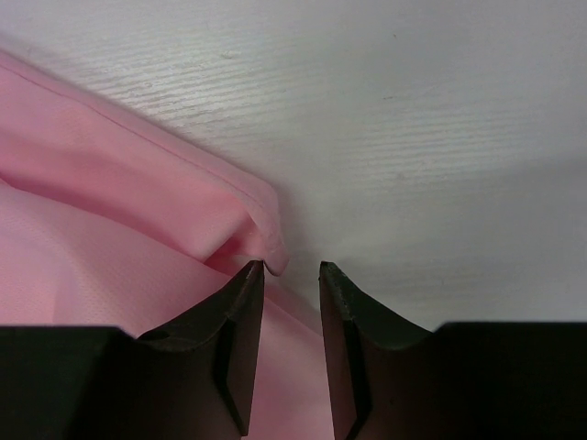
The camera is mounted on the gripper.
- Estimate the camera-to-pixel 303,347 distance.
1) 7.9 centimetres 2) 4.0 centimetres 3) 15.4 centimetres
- 3)
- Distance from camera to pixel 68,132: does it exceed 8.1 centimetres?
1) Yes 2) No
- 1)
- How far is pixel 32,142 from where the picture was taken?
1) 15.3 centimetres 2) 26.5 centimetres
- 1)
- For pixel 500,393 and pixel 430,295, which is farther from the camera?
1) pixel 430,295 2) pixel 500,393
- 1)
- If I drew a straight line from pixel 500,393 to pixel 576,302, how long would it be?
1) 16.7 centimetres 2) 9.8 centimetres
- 1)
